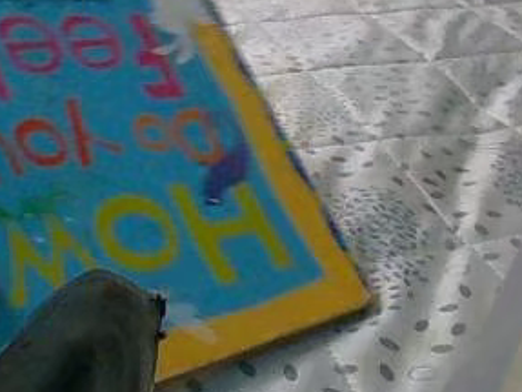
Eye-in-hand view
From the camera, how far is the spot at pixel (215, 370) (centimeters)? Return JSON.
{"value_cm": 27.7}
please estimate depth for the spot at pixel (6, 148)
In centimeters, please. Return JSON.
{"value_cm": 28.2}
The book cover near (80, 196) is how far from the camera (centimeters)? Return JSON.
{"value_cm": 28.6}
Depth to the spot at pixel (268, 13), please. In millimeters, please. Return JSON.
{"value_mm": 614}
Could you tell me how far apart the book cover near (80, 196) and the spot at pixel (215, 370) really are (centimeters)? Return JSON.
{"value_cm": 8.3}
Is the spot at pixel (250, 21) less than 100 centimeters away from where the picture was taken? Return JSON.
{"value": true}
